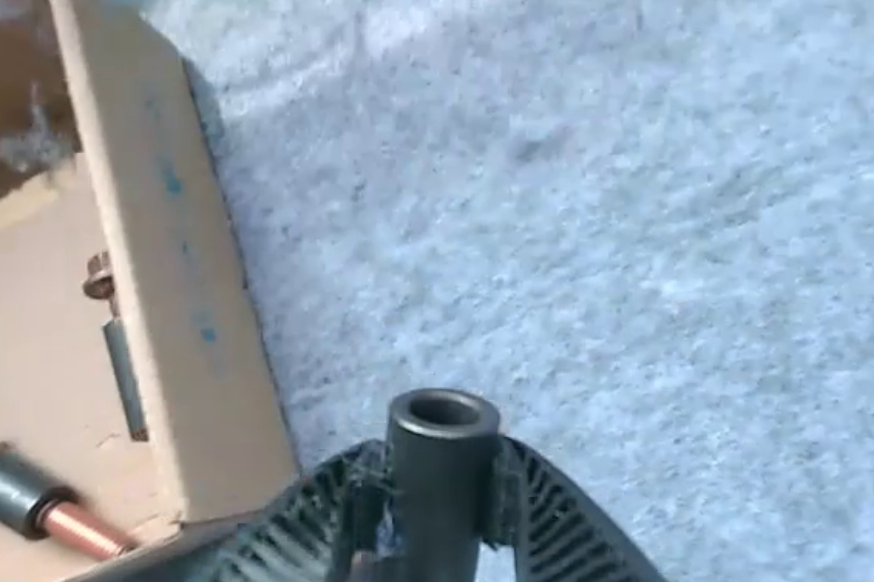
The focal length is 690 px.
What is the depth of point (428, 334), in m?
0.192
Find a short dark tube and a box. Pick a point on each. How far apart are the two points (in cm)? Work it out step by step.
Short dark tube: pixel (445, 440), depth ~ 10.4 cm
Box: pixel (44, 59), depth ~ 20.4 cm
Offset across the image ~ 15.5 cm
Depth offset = 20.4 - 10.4 = 10.0 cm
Straight-line distance = sqrt(offset across the image**2 + depth offset**2) = sqrt(15.5**2 + 10.0**2) = 18.4 cm
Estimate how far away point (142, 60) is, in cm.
19.8
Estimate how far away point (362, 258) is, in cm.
20.0
